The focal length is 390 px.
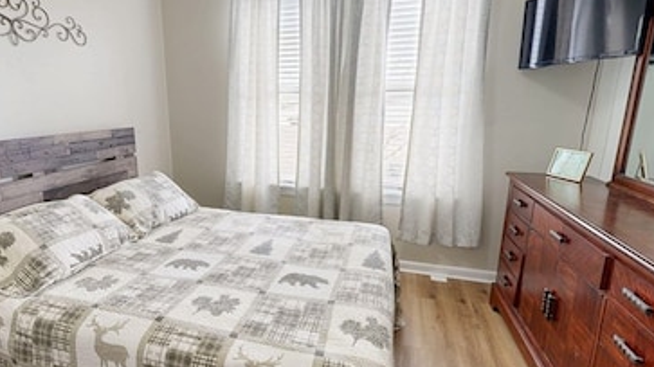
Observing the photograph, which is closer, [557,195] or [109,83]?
[557,195]

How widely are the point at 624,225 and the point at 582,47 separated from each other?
1.12 metres

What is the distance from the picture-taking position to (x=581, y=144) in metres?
2.83

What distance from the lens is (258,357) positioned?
1184mm

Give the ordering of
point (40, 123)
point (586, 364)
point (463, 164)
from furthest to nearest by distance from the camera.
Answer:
point (463, 164)
point (40, 123)
point (586, 364)

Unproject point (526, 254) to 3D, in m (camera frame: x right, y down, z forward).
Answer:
(1.03, 0.38, 2.28)

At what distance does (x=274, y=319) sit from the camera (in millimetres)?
1364

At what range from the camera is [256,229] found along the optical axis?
226cm

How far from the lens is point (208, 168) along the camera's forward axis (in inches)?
133

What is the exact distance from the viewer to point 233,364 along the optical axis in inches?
46.1

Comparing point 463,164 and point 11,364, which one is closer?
point 11,364

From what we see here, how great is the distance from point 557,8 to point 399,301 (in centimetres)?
194

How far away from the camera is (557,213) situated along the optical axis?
1.91 meters

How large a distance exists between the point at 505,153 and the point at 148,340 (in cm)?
256

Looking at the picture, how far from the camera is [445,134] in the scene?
286 cm

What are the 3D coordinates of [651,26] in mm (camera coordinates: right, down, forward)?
(1510, -757, 2121)

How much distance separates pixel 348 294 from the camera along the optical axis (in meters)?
1.57

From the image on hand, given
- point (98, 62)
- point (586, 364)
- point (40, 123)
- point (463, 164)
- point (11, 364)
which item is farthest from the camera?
point (463, 164)

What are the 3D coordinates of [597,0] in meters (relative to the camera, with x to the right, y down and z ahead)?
(1.33, -0.93, 2.20)

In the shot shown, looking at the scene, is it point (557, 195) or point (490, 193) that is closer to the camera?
point (557, 195)

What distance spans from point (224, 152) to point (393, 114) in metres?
1.44

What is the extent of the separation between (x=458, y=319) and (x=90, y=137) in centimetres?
259

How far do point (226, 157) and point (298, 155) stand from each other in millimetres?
670
